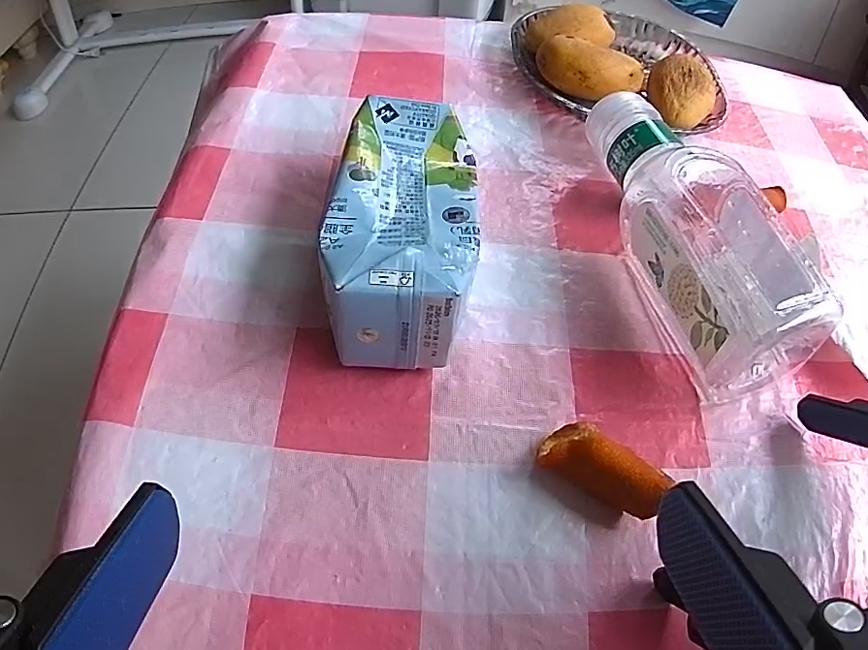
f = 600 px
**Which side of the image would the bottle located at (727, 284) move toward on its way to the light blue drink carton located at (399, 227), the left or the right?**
left

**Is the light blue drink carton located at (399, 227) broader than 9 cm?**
No

